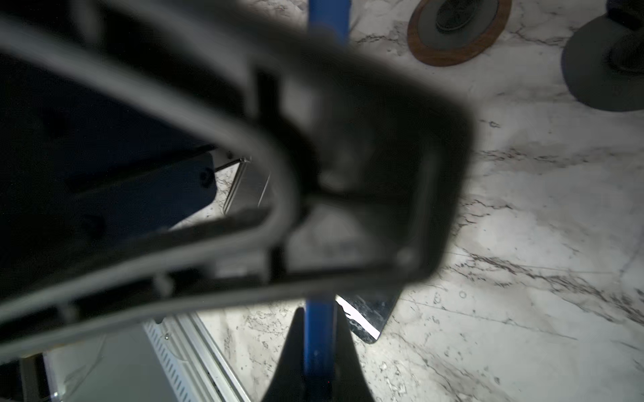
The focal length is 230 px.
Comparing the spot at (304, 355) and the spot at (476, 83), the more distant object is the spot at (476, 83).
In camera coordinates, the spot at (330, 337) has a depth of 6.6 centimetres.
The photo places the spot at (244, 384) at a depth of 31.9 centimetres.
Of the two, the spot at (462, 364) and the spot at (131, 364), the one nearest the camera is the spot at (462, 364).
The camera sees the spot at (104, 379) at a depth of 50.4 centimetres.
